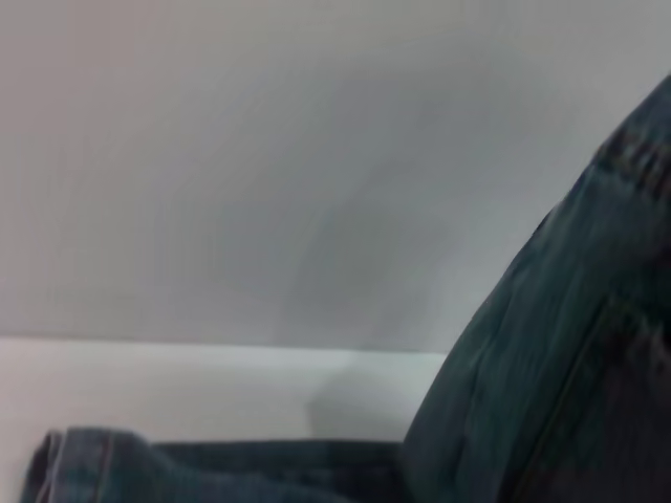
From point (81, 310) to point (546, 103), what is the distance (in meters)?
0.257

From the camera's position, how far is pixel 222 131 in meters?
0.284

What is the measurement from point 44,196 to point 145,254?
5.4 centimetres

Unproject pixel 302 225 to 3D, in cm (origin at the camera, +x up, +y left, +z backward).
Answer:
(1.5, 1.3, -33.0)

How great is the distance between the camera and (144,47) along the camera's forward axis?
250mm

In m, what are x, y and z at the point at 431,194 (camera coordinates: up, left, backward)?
(0.032, -0.055, -0.341)

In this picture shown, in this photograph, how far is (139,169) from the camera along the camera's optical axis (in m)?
0.284

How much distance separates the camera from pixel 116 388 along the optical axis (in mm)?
321

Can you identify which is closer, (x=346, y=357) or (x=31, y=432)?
(x=31, y=432)

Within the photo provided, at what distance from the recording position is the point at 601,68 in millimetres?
322

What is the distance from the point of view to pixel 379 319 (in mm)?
388

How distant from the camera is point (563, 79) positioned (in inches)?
12.53

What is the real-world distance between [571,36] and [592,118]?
54mm

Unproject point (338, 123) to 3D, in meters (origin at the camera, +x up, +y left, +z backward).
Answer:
(0.061, -0.004, -0.298)

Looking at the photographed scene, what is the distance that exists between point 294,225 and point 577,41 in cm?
16.3

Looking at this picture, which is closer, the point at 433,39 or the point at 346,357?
the point at 433,39

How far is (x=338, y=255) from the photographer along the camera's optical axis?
1.145ft

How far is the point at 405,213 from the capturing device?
34.3 centimetres

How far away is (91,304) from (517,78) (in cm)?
23.8

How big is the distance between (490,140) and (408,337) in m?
0.139
